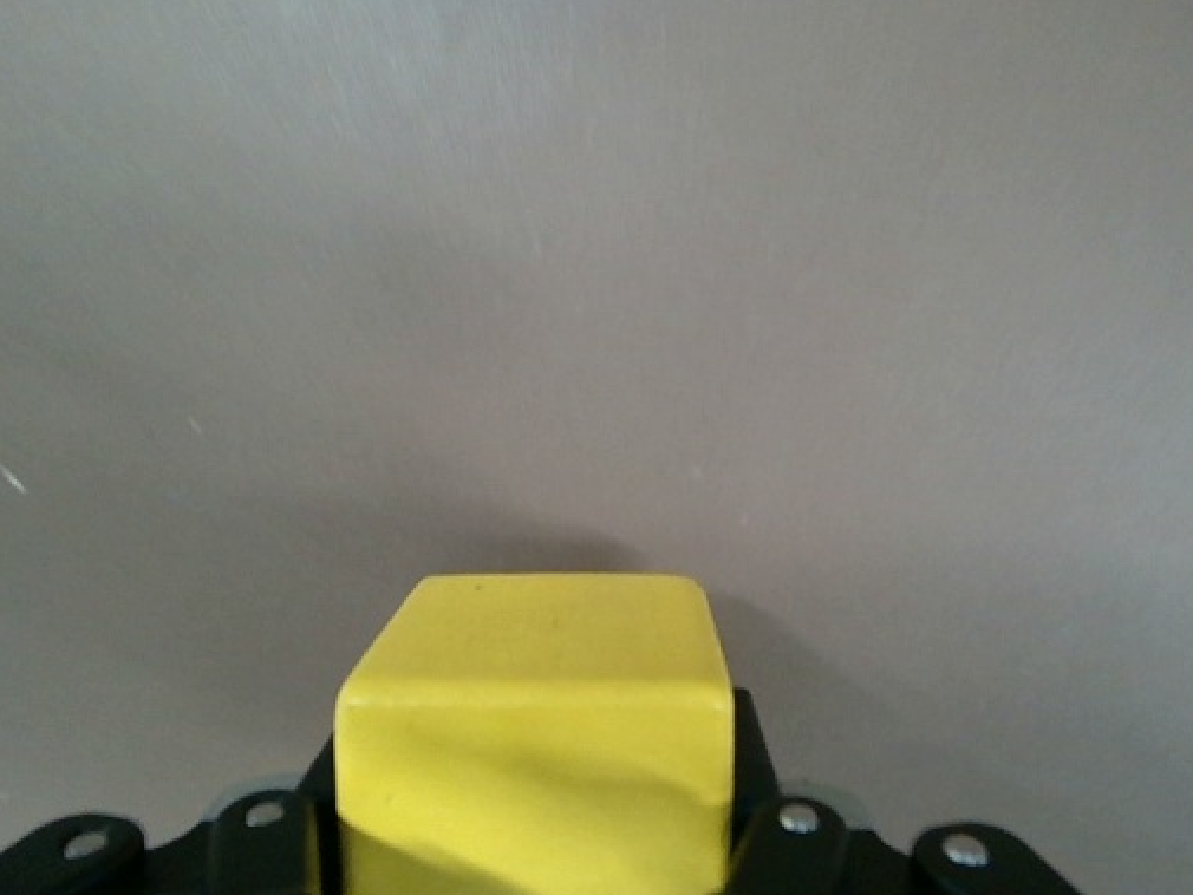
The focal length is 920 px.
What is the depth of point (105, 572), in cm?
18.6
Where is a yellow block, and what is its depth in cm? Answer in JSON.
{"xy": [535, 726], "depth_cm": 11.2}
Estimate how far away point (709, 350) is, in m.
0.171
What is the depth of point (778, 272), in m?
0.169
